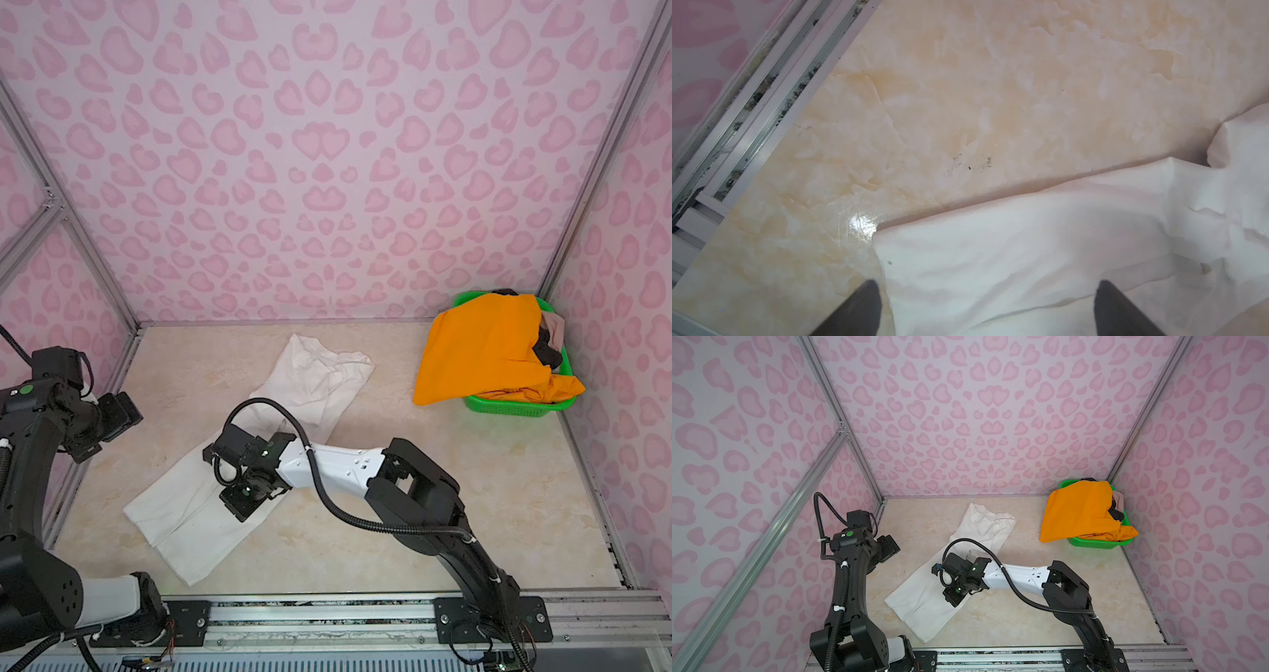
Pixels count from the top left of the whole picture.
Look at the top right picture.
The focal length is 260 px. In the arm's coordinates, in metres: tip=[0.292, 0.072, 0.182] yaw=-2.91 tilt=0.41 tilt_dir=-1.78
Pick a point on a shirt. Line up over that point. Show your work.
Shirt: at (1024, 261)
Spot straight below the gripper: (953, 183)
Offset right in the image: about 0.079 m
Offset up in the image: about -0.085 m
Image right, in the arm's axes = (cos(yaw), sin(yaw)) = (cos(-2.91), sin(-2.91)) = (-0.973, -0.230)
Image up, in the arm's axes = (-sin(yaw), cos(yaw)) = (0.230, -0.973)
Move = offset right * image right + offset up * image up = 0.079 * (-0.973, -0.230) + (-0.085) * (0.230, -0.973) = (-0.096, 0.065) m
New position = tip + move = (0.292, 0.072) + (-0.096, 0.065) = (0.196, 0.137) m
Distance to move = sqrt((-0.096)^2 + 0.065^2) = 0.116 m
Lined up before the move (within 0.02 m)? 0.116 >= 0.02, so no
